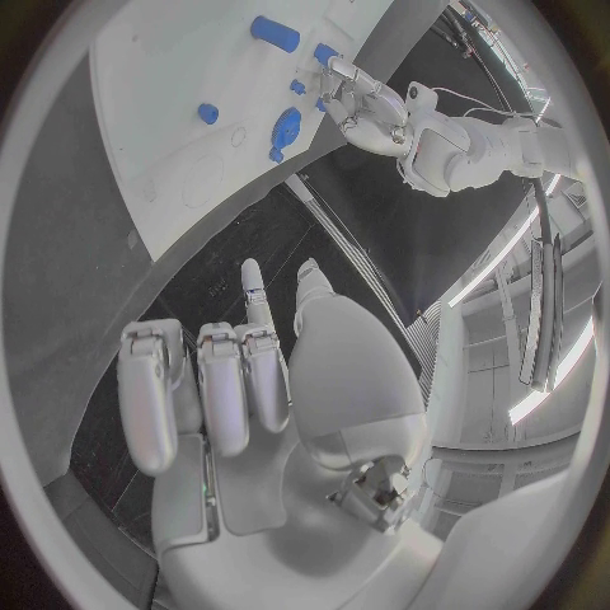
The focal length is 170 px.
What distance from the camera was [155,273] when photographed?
0.632 ft

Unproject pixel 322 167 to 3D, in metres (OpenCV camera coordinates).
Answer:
(0.159, -0.793, 1.060)

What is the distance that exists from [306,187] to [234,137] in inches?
45.32

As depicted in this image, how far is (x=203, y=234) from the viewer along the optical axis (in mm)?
255

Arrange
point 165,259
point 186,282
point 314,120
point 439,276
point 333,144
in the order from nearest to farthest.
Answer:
point 165,259
point 314,120
point 333,144
point 186,282
point 439,276

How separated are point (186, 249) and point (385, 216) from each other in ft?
3.825

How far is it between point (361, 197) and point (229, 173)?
3.542 ft

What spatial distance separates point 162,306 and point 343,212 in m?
1.193

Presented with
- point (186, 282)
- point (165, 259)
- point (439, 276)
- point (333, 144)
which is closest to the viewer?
point (165, 259)

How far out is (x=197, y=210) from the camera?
196 millimetres

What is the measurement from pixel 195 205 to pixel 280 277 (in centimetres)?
65.2

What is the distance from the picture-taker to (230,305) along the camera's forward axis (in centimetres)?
72.0

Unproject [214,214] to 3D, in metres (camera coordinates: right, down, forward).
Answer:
(-0.140, -0.121, 0.244)

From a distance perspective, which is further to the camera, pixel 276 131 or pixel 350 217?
pixel 350 217

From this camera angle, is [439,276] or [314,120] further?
[439,276]

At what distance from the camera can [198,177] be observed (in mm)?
159

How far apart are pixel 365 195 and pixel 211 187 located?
3.620ft

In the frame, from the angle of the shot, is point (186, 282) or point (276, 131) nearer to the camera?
point (276, 131)

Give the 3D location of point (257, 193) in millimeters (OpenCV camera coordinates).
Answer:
(-90, -191, 327)

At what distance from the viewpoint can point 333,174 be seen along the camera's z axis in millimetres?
1051

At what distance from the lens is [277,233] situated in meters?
0.870

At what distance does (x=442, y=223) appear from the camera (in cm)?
82.0

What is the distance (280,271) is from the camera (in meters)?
0.840
